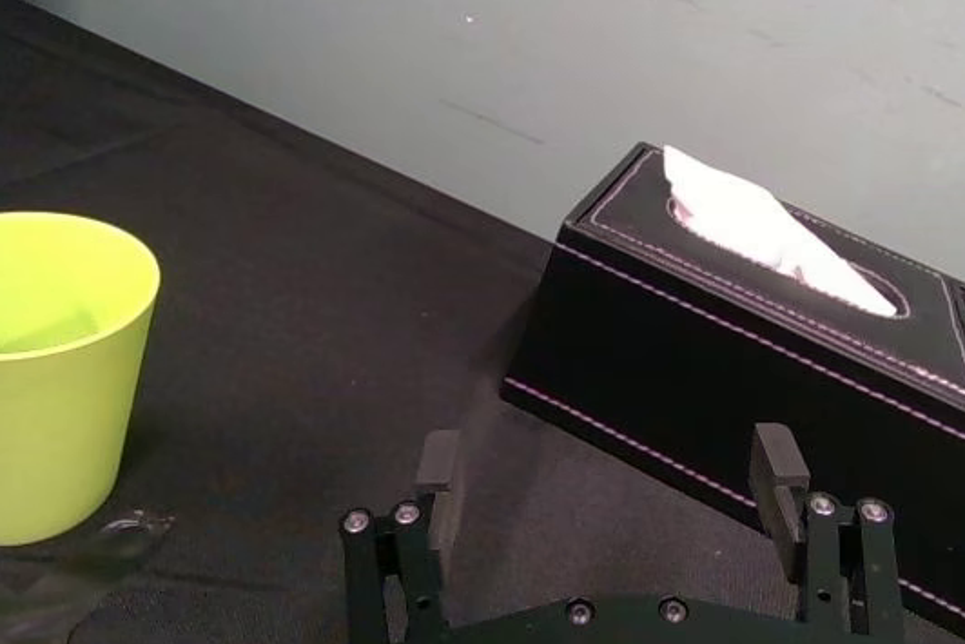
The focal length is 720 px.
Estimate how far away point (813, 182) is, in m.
0.64
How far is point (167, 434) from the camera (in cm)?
25.2
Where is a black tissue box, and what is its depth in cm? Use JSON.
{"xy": [789, 358], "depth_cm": 26.5}
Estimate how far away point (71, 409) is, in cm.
18.3
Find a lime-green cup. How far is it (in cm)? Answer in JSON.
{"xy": [49, 370], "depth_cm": 17.1}
